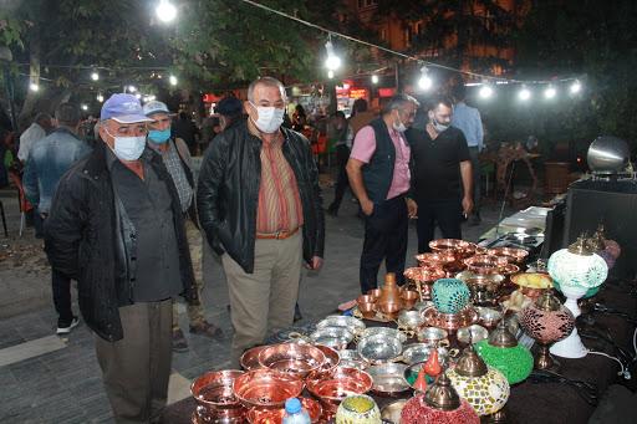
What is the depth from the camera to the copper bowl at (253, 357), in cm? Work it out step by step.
Opposite edges: (241, 368), (267, 345)
Real size across the view ≈ 14.7 cm
Apparent size = √((267 − 241)² + (368 − 345)²) = 35 px
Focal length ≈ 500 px
Distance from the camera = focal length × real size ÷ apparent size = 500 × 14.7 ÷ 35 = 210.0 cm
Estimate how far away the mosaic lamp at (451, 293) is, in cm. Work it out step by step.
Opposite edges: (431, 295), (470, 295)
Real size across the view ≈ 18.0 cm
Apparent size = 470 − 431 = 39 px
Distance from the camera = focal length × real size ÷ apparent size = 500 × 18.0 ÷ 39 = 230.8 cm
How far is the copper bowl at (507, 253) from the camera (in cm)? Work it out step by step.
Opposite edges: (486, 251), (528, 255)
Real size across the view ≈ 28.3 cm
Apparent size = √((528 − 486)² + (255 − 251)²) = 42 px
Distance from the camera = focal length × real size ÷ apparent size = 500 × 28.3 ÷ 42 = 336.9 cm
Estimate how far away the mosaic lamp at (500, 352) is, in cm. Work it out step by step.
Opposite edges: (488, 335), (526, 378)
Real size across the view ≈ 21.5 cm
Apparent size = √((526 − 488)² + (378 − 335)²) = 57 px
Distance from the camera = focal length × real size ÷ apparent size = 500 × 21.5 ÷ 57 = 188.6 cm
